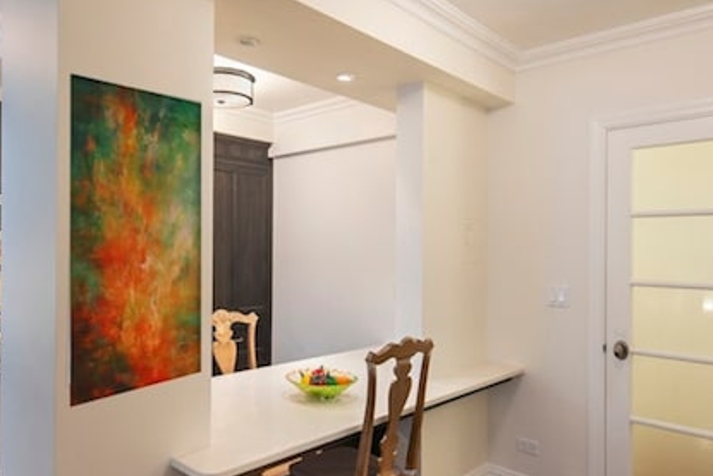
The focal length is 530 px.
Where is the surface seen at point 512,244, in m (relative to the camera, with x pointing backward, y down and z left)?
(-3.50, 0.04, -0.95)

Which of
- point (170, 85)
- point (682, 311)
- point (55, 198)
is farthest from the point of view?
point (682, 311)

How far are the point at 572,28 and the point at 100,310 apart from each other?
286 centimetres

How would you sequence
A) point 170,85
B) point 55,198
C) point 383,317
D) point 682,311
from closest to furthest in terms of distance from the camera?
point 55,198 → point 170,85 → point 682,311 → point 383,317

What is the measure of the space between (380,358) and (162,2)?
4.81ft

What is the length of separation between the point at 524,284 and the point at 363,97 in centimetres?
153

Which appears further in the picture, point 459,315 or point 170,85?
point 459,315

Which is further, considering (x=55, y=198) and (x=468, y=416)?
(x=468, y=416)

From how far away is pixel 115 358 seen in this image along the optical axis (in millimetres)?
1599

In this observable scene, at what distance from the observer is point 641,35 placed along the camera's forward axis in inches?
122

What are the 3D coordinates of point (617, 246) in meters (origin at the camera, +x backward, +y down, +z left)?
(-3.16, 0.05, -1.41)

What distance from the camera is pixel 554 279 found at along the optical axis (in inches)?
132

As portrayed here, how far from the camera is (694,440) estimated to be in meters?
2.95

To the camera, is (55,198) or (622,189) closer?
(55,198)

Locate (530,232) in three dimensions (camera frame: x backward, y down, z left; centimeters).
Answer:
(-344, -3, -104)

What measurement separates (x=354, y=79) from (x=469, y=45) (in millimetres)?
669

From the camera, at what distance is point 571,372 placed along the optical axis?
3.27 m

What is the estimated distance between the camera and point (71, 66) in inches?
59.0

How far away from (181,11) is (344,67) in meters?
1.12

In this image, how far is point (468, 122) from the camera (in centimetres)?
345

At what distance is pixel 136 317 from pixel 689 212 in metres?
2.76

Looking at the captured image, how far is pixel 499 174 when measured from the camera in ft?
11.7

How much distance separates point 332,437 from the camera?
2011 mm
